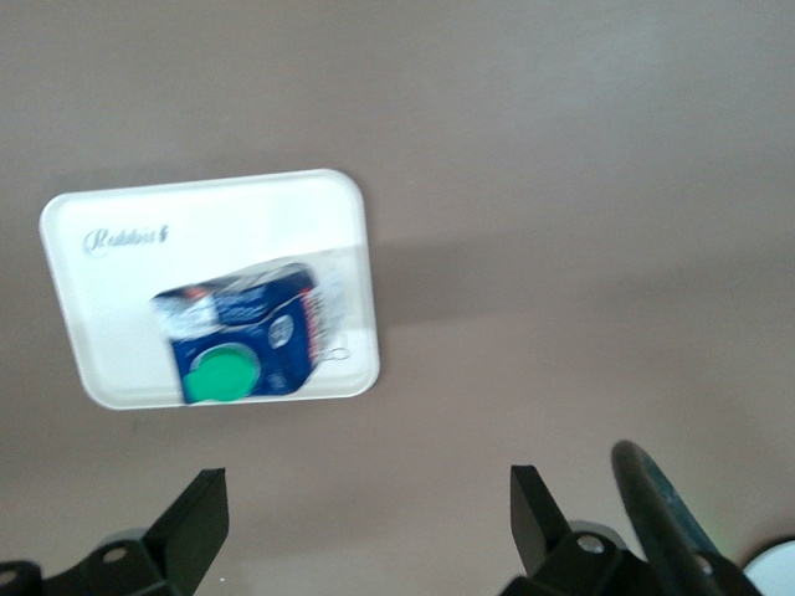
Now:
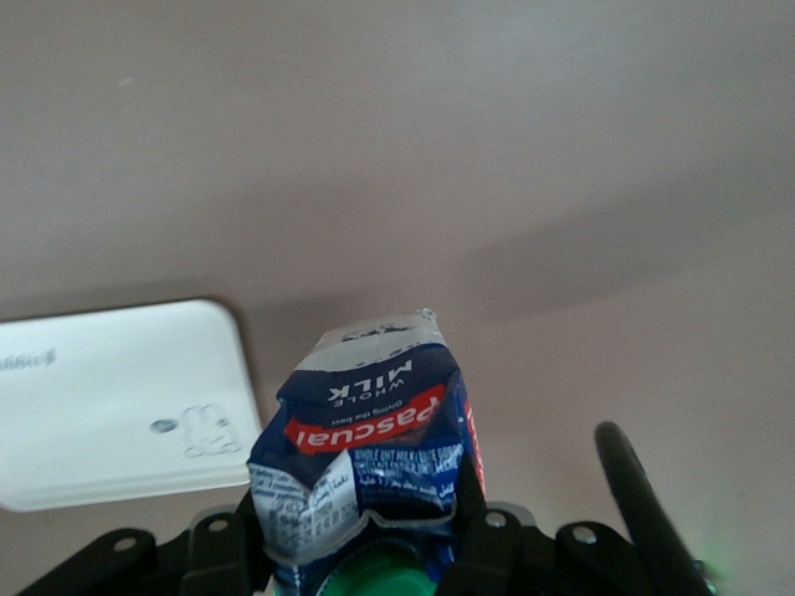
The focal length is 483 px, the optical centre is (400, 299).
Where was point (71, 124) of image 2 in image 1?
out of view
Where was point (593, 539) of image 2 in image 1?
on the gripper
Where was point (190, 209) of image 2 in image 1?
[332, 64]
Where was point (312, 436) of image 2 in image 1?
moved
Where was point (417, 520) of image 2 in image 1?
moved
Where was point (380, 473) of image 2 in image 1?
moved
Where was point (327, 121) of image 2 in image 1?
out of view
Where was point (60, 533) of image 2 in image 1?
[146, 445]
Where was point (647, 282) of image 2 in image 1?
out of view
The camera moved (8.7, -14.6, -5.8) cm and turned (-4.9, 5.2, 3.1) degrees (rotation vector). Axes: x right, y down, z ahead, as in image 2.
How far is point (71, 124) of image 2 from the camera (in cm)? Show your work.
Same point in image 1: out of view, so can't triangulate
Estimated depth ≈ 41.0 cm
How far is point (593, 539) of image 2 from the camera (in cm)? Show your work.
Same point in image 1: it moves with the camera, so can't triangulate
Estimated depth ≈ 10.3 cm
